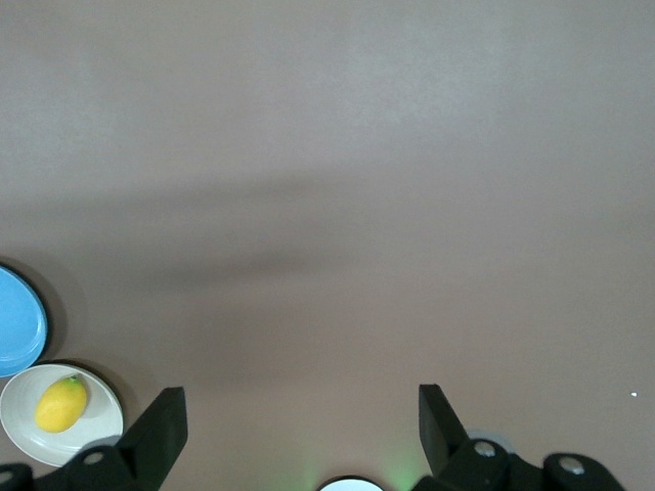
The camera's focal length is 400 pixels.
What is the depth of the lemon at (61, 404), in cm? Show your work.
True size ≈ 6.4 cm
Edges: (45, 391), (78, 417)
Size in the image = √((78 − 45)² + (417 − 391)²) = 42 px
Depth = focal length × true size ÷ size in the image = 400 × 6.4 ÷ 42 = 61.0 cm
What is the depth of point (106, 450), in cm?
10.7
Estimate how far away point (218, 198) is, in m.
0.56
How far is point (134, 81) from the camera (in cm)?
51.7
